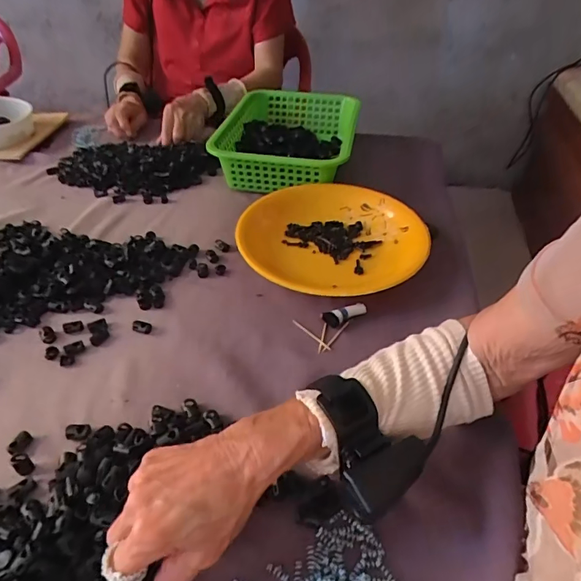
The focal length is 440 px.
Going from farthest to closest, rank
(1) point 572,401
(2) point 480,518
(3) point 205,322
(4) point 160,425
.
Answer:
(3) point 205,322, (4) point 160,425, (2) point 480,518, (1) point 572,401

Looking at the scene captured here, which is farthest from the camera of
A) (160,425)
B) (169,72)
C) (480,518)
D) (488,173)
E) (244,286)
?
(488,173)

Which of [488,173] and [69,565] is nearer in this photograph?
[69,565]

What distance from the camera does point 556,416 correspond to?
0.251 meters

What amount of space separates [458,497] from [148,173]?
0.648m

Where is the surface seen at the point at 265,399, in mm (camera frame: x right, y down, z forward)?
(-25, 106, 434)

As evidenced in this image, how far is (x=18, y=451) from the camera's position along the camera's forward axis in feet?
1.260

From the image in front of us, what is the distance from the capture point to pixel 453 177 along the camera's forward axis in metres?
1.657

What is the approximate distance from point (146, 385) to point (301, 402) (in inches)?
7.40

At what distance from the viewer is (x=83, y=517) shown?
0.332m

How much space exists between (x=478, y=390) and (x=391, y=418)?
79 millimetres

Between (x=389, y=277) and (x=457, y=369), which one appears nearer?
(x=457, y=369)

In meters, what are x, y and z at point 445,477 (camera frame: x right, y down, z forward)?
(0.128, 0.153, 0.365)

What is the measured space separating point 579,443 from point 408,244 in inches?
14.63

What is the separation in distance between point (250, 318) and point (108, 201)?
0.345 m

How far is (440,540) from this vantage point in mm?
337

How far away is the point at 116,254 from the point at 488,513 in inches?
19.68

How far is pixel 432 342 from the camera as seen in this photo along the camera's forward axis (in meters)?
0.363

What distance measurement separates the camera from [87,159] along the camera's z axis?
77.6 cm

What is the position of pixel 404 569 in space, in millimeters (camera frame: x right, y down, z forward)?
(83, 203, 324)

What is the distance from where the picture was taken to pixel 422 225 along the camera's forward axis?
1.952 ft

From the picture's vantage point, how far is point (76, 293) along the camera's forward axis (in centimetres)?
52.4
